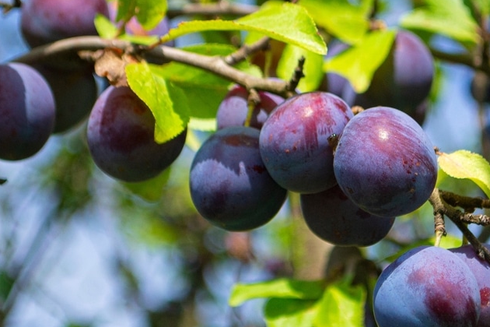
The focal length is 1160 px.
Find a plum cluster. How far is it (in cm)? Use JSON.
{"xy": [313, 166], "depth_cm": 43.8}
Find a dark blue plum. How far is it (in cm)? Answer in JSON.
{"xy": [427, 303], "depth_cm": 41.5}
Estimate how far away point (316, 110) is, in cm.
44.0
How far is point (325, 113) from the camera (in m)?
0.44
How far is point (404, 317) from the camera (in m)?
0.42
